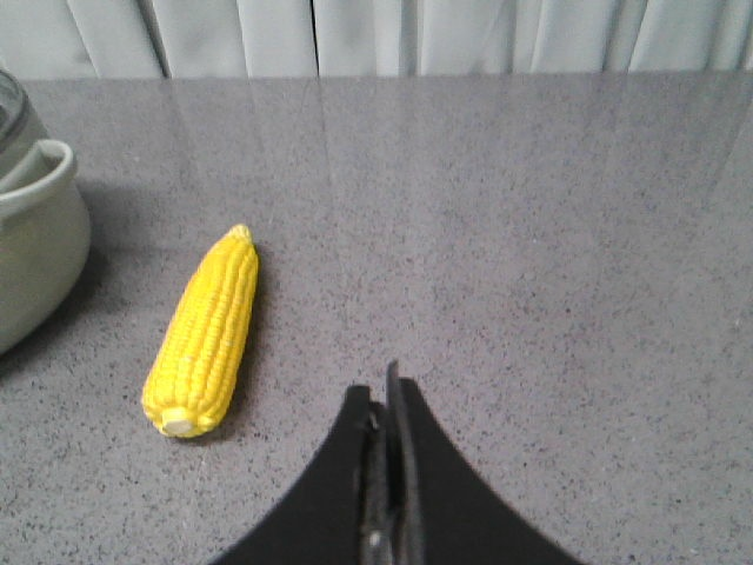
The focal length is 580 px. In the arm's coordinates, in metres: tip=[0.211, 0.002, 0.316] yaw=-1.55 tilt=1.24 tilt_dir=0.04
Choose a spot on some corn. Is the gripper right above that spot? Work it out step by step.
Corn: at (206, 336)
Spot straight below the gripper: below the image
Error right in the image ≈ -0.115 m
Error up in the image ≈ 0.176 m
Image right, in the arm's axes = (cos(yaw), sin(yaw)) = (cos(-1.55), sin(-1.55)) = (0.021, -1.000)
Image up, in the arm's axes = (-sin(yaw), cos(yaw)) = (1.000, 0.021)
Move = error right * image right + error up * image up = -0.115 * (0.021, -1.000) + 0.176 * (1.000, 0.021) = (0.174, 0.119) m
New position = tip + move = (0.211, 0.002) + (0.174, 0.119) = (0.385, 0.121) m
Length of the move = sqrt(0.174^2 + 0.119^2) = 0.211 m
Lined up (within 0.02 m)? 0.211 >= 0.02, so no
